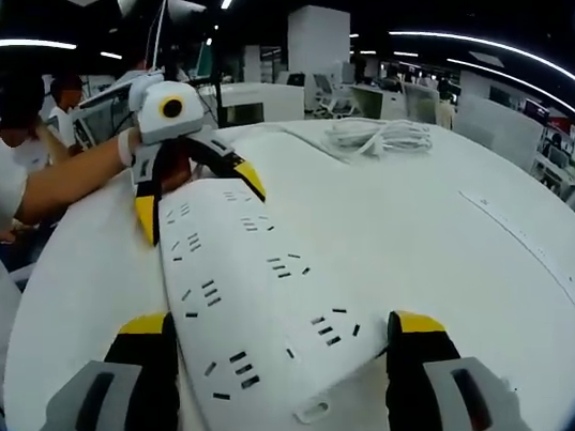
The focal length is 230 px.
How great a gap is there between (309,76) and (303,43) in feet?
2.378

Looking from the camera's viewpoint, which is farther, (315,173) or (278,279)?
(315,173)

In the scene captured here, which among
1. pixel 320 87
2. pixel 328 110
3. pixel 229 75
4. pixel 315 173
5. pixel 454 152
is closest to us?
pixel 315 173

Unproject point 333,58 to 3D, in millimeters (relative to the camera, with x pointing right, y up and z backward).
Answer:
(916, 3078, -3584)

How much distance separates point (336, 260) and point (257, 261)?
0.072 meters

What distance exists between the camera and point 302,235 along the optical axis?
7.63 inches

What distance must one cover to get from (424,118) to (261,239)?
6.171 ft

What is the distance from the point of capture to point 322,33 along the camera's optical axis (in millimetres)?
3280

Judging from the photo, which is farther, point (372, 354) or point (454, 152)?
point (454, 152)

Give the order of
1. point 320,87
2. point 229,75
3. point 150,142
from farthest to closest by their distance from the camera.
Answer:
1. point 229,75
2. point 320,87
3. point 150,142

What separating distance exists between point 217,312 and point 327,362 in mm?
57

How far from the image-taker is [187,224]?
0.157 meters

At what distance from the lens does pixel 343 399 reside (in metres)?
0.086

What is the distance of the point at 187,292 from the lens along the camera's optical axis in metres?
0.114

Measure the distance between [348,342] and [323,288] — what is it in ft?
0.108

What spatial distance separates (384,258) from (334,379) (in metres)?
0.118

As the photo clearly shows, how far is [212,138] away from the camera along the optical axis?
9.29 inches

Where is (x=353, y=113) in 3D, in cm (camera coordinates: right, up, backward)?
(98.5, 150.4, -301.0)

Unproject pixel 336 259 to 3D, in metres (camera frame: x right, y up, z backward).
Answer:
(0.038, -0.034, -0.171)

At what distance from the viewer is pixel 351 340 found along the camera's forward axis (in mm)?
87

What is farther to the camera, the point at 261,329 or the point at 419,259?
the point at 419,259

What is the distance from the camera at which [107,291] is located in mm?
133

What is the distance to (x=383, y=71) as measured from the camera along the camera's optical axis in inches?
160.93
